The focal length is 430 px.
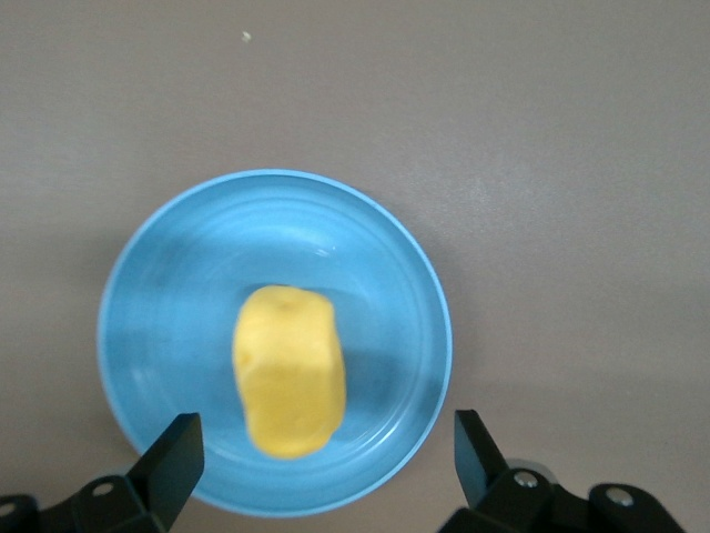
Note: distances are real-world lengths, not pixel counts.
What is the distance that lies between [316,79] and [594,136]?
0.546 feet

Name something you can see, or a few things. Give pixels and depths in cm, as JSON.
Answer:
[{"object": "plate", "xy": [166, 333], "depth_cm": 25.7}, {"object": "potato", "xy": [288, 370], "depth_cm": 21.7}]

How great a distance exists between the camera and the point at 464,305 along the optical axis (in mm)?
259

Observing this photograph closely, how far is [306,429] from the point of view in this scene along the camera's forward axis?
0.219m

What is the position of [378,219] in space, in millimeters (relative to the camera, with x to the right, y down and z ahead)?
(12, -28, 243)

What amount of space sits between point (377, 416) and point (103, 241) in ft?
0.650

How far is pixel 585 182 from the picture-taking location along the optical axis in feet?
0.828

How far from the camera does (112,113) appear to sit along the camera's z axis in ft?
0.836

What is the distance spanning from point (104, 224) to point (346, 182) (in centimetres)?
15.0

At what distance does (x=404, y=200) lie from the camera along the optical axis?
0.255 metres

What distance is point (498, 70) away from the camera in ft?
0.816

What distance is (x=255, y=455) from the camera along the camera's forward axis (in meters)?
0.262

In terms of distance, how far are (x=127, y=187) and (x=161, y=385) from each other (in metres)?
0.122

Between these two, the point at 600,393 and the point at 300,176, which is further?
the point at 600,393

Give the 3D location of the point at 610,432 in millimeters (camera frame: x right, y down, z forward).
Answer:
(157, 102, 263)

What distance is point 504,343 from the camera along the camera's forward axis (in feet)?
0.855
